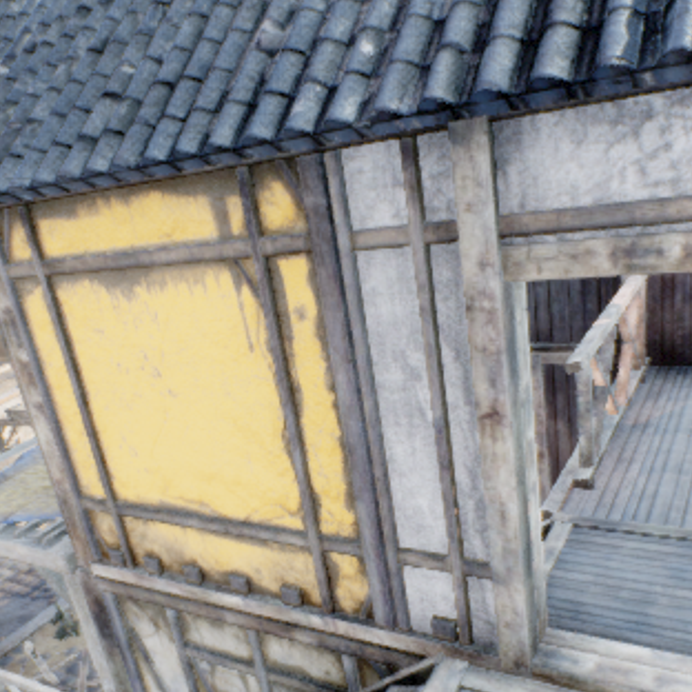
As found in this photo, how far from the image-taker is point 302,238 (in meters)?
3.60

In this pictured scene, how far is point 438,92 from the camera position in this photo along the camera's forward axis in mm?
2448

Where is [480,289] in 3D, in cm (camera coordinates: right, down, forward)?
(59, -23, 318)

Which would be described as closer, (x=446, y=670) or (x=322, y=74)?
(x=322, y=74)

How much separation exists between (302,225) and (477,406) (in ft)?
4.10

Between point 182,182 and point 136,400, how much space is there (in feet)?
5.00

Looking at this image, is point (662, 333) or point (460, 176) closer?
point (460, 176)

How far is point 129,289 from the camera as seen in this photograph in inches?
172

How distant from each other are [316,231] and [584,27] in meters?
1.54

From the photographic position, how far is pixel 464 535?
3.69 metres

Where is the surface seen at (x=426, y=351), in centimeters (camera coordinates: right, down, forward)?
(39, 4, 344)

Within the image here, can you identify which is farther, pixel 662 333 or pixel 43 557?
pixel 662 333

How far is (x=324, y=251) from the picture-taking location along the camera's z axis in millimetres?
3557

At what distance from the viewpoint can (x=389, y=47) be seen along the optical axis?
2815mm

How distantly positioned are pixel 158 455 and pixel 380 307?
208 centimetres

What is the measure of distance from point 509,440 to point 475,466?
11.4 inches

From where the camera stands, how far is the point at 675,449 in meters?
6.10

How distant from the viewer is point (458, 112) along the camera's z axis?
2.48 meters

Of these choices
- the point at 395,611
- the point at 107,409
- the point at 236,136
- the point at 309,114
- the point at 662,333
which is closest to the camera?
the point at 309,114

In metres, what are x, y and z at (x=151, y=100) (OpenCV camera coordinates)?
(-0.89, -1.10, 3.37)

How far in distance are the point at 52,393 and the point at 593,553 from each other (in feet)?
13.1

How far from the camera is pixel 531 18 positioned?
2518 mm

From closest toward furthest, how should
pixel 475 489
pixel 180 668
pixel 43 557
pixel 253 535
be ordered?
1. pixel 475 489
2. pixel 253 535
3. pixel 180 668
4. pixel 43 557
